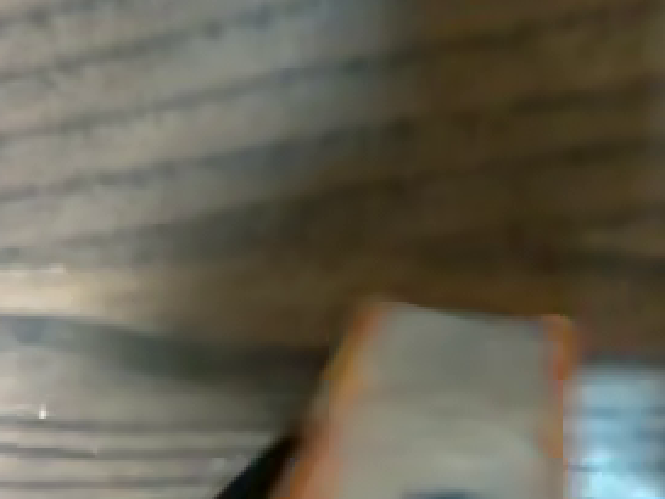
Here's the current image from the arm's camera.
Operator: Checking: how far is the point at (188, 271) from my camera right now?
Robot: 3.9 inches
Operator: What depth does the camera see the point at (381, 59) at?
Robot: 3.3 inches
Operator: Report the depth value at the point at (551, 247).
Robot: 3.4 inches
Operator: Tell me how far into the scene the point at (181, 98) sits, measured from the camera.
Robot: 3.6 inches
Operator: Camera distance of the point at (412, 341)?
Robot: 3.6 inches
